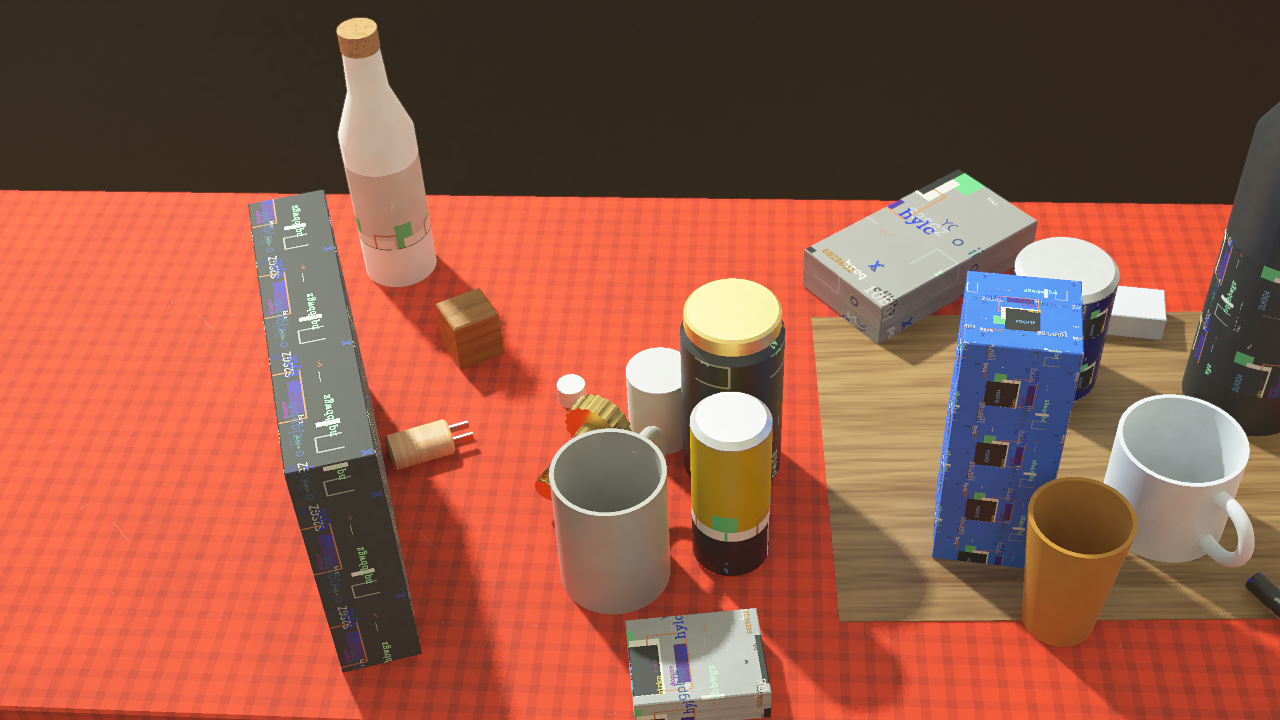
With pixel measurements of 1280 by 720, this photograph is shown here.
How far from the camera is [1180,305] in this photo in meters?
1.232

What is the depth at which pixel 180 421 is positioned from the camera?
46.42 inches

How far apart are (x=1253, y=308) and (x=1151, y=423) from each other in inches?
4.10

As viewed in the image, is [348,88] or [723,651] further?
[348,88]

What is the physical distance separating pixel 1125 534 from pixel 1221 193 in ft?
2.730

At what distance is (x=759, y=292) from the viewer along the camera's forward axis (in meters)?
1.030

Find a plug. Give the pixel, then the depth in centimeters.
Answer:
(424, 443), 112.6 centimeters

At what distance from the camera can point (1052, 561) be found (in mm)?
934

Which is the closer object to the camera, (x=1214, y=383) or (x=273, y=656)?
(x=273, y=656)

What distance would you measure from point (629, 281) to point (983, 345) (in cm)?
42.9

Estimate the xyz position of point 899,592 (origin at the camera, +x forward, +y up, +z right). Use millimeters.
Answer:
(1033, -157, 176)

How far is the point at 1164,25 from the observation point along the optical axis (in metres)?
1.520

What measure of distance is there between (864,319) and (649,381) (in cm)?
20.9

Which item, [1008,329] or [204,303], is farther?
[204,303]

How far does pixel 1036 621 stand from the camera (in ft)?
3.245

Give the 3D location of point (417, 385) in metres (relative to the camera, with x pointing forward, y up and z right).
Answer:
(1.198, -0.020, -0.175)

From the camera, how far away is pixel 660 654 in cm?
97.1

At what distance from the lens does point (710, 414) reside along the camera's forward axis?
976 mm
